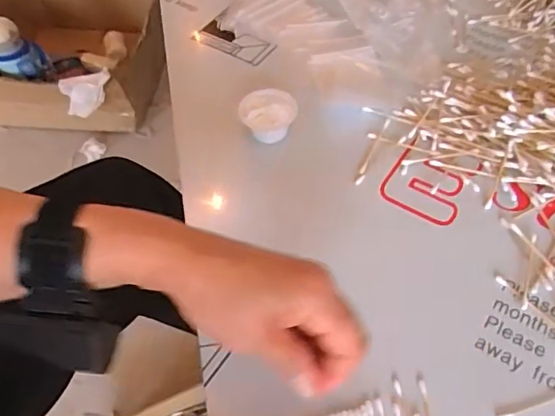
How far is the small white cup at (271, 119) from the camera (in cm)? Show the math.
Opposite edges: (237, 111), (297, 111)
Physical size ≈ 5.8 cm
Size in the image = 297 − 237 = 60 px
Focal length ≈ 510 px
Distance = focal length × physical size / size in the image = 510 × 5.8 / 60 = 49.3 cm
